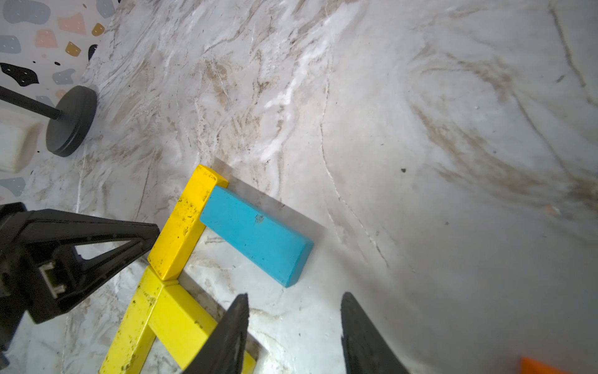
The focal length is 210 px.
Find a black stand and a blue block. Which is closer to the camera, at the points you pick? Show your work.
Black stand: at (71, 116), depth ~ 32.1 cm
Blue block: at (277, 248), depth ~ 13.3 cm
Comparison: 13.3 < 32.1
Answer: blue block
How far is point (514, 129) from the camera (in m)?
0.110
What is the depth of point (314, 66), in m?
0.173
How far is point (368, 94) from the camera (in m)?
0.148
